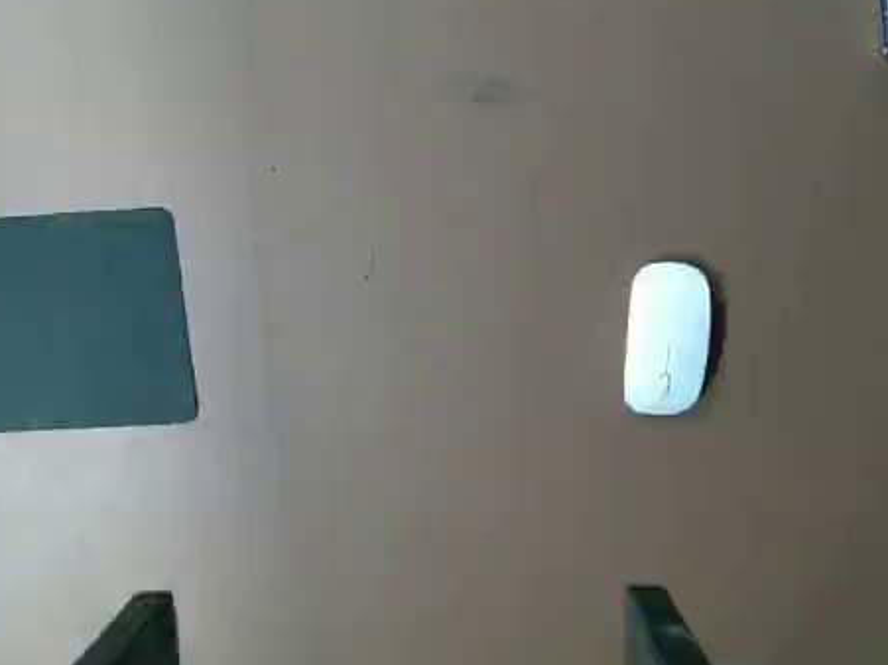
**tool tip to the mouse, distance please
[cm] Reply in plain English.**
Approximately 42.1 cm.

